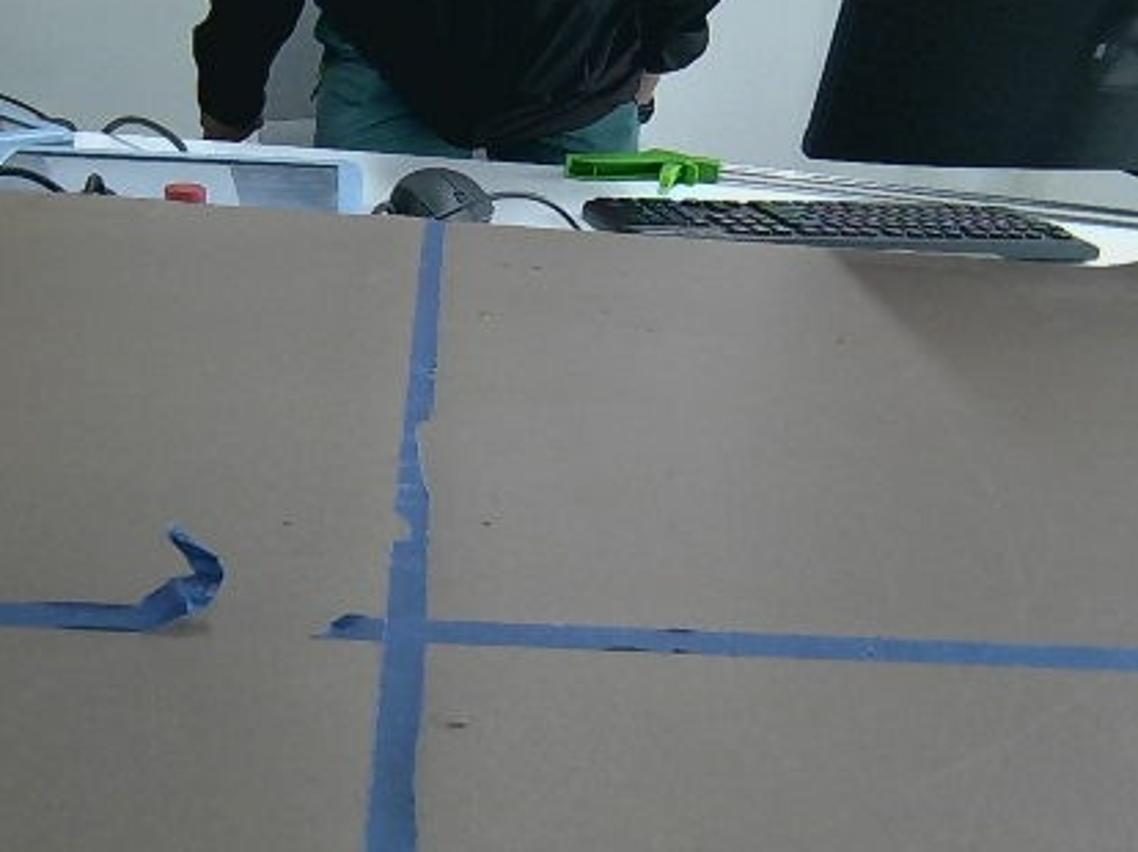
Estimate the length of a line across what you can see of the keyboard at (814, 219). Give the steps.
True size ≈ 45.5 cm
Edge pixels: (586, 205), (1078, 237)
Apparent size = √((1078 − 586)² + (237 − 205)²) = 493 px
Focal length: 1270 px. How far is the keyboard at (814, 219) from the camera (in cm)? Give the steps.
Distance = focal length × true size / apparent size = 1270 × 45.5 / 493 = 117.2 cm
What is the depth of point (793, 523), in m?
0.373
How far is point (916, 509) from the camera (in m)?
0.391
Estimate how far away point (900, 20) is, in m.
0.685
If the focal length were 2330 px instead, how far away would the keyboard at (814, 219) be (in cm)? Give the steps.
Distance = focal length × true size / apparent size = 2330 × 45.5 / 493 = 215.0 cm
